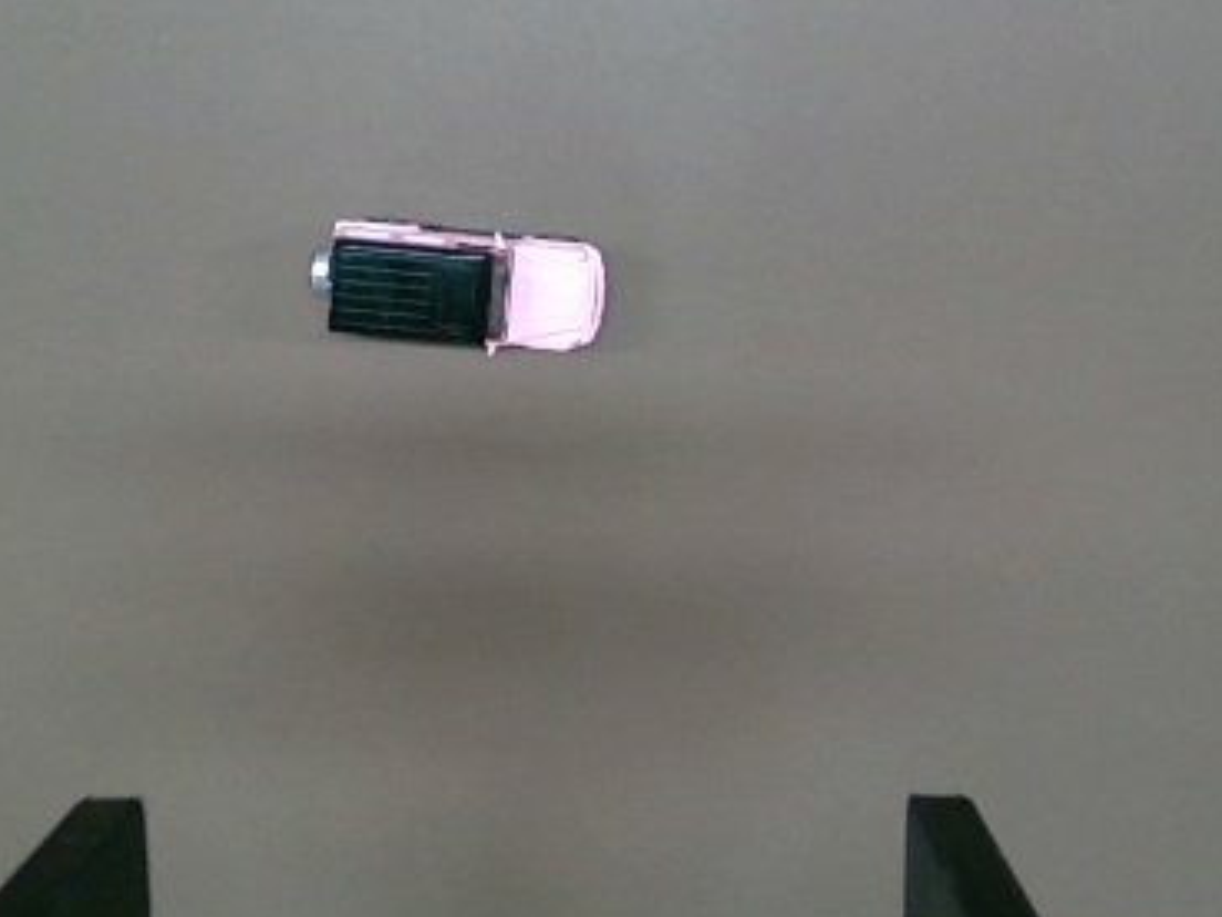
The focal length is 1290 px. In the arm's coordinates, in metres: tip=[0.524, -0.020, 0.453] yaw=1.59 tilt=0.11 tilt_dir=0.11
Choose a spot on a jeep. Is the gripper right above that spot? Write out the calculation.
Jeep: at (463, 294)
Going straight down, the gripper lands at: (578, 280)
Gap right in the image ≈ -0.051 m
Gap up in the image ≈ -0.001 m
Image right, in the arm's axes = (cos(yaw), sin(yaw)) = (cos(1.59), sin(1.59)) = (-0.019, 1.000)
Image up, in the arm's axes = (-sin(yaw), cos(yaw)) = (-1.000, -0.019)
Move = gap right × image right + gap up × image up = -0.051 × (-0.019, 1.000) + (-0.001) × (-1.000, -0.019) = (0.002, -0.051) m
New position = tip + move = (0.524, -0.020) + (0.002, -0.051) = (0.526, -0.071) m
Length of the move = √(0.002² + (-0.051)²) = 0.051 m
Lined up (within 0.02 m)? 0.051 ≥ 0.02, so no
